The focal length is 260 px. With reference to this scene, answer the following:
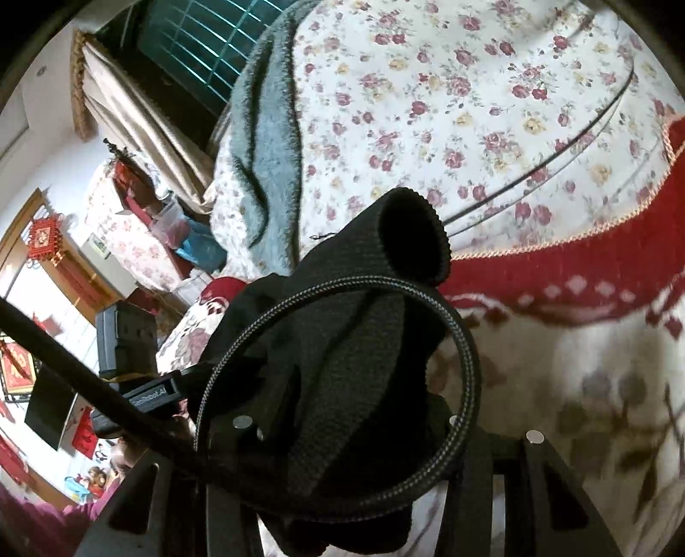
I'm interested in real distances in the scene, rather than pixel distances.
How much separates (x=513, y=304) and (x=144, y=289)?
1.963m

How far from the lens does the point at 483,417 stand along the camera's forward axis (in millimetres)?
157

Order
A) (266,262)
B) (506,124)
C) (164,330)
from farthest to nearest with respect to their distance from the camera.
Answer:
(164,330)
(266,262)
(506,124)

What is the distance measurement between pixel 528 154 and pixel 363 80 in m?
0.280

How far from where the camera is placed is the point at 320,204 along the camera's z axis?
1.644 feet

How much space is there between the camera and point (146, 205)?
1088 millimetres

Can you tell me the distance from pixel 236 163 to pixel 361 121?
38.4 cm

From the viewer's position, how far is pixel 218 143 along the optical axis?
3.296 ft

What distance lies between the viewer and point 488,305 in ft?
0.782

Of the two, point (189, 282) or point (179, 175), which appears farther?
point (189, 282)

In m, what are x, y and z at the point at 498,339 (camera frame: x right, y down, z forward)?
(0.133, 0.031, 0.199)

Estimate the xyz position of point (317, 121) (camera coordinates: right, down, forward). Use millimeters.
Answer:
(-53, -342, 413)

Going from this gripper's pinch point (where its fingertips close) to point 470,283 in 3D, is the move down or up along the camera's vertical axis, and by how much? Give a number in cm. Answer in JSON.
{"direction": "up", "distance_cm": 5.9}

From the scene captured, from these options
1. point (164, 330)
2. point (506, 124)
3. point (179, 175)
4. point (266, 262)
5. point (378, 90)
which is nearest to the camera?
point (506, 124)

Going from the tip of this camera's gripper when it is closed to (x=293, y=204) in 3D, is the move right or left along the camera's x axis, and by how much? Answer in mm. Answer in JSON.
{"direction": "left", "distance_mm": 115}

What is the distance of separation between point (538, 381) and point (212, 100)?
170.9 cm

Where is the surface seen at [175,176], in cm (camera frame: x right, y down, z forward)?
(-78.8, -58.8, 94.0)

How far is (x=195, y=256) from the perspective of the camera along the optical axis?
114.2 cm

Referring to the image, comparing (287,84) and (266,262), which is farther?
(266,262)

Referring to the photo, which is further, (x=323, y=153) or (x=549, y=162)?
(x=323, y=153)

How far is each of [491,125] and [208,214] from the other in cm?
122.6

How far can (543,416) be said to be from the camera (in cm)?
12.7

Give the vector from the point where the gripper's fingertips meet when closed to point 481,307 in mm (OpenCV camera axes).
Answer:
(136, -31, 112)

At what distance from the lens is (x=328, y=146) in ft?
1.405

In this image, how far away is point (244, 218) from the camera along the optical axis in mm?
702

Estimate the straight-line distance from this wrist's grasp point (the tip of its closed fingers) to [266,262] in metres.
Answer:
0.623

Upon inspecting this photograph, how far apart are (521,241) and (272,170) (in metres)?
0.534
